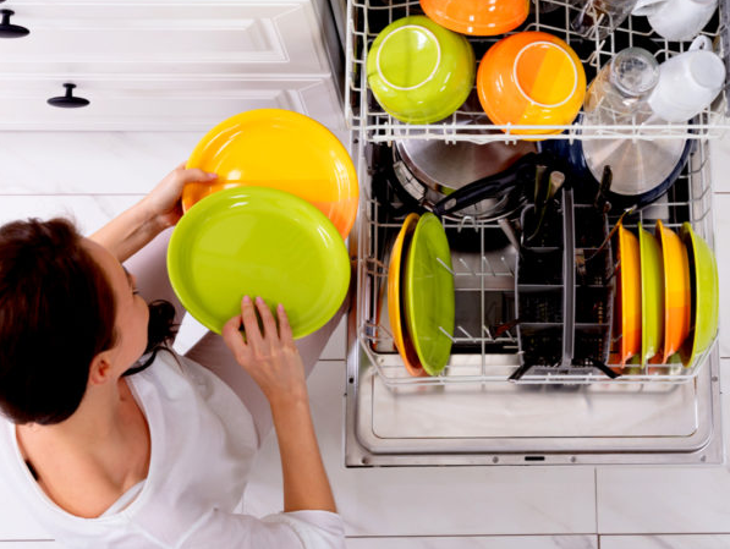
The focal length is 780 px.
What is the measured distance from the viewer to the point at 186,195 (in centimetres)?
119

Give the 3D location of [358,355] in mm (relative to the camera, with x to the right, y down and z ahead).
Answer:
(-9, 126, 1230)

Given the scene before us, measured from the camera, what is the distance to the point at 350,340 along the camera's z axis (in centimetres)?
125

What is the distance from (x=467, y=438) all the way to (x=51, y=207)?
108cm

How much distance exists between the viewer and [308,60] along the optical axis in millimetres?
1298

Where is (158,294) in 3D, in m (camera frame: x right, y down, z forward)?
(-0.34, 0.03, 1.31)

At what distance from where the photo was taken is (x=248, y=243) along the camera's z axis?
111 centimetres

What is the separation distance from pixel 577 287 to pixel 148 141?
3.52 ft

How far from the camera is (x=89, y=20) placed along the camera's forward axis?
45.8 inches

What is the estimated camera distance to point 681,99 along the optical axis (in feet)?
2.97

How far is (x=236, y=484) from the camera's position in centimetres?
118

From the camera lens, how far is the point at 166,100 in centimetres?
149

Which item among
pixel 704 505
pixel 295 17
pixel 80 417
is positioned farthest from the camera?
pixel 704 505

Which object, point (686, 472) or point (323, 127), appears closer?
point (323, 127)

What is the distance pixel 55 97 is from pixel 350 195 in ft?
2.17

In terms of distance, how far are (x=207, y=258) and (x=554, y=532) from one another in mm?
980

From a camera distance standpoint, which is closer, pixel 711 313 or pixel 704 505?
pixel 711 313

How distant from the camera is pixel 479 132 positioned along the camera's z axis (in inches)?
43.8

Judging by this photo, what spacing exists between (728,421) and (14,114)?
1606 mm

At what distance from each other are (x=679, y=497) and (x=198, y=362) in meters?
1.03

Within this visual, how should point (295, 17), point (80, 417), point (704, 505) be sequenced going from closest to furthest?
point (80, 417) → point (295, 17) → point (704, 505)

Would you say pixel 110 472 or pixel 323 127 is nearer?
pixel 110 472

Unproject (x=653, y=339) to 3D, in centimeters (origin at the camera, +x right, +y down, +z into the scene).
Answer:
(39, 9, 106)
